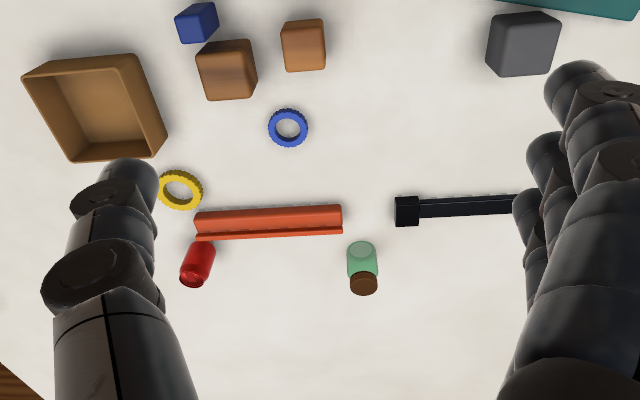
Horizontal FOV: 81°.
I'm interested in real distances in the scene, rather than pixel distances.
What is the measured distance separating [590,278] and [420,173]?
0.58 meters

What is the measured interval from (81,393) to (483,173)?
0.62 meters

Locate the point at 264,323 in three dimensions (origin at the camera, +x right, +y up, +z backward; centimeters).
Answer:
(-13.0, -28.8, -88.0)

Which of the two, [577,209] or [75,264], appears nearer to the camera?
[577,209]

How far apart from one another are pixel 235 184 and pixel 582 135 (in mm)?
585

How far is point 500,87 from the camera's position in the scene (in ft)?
1.70

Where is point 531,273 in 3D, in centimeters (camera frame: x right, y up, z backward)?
(6.4, -2.2, -11.3)

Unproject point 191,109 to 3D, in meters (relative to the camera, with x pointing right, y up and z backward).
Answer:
(-0.188, 0.132, -0.551)

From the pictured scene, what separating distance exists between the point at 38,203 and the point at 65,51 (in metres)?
0.31

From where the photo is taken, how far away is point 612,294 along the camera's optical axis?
4.6 centimetres

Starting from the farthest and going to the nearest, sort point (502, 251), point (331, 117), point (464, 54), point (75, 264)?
point (502, 251)
point (331, 117)
point (464, 54)
point (75, 264)

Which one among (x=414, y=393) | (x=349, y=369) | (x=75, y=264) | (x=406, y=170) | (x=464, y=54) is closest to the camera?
(x=75, y=264)

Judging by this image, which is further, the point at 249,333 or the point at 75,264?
the point at 249,333

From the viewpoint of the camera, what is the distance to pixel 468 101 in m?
0.53

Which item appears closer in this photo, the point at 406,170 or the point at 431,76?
the point at 431,76

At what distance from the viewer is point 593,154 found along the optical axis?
7.6 cm

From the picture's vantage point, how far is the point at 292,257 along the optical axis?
0.74m

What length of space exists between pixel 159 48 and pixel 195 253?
13.61 inches

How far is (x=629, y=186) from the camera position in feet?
0.20

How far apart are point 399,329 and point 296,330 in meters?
0.24

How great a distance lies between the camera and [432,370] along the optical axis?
3.246 feet

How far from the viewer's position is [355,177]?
24.31 inches

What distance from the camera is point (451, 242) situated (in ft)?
2.30
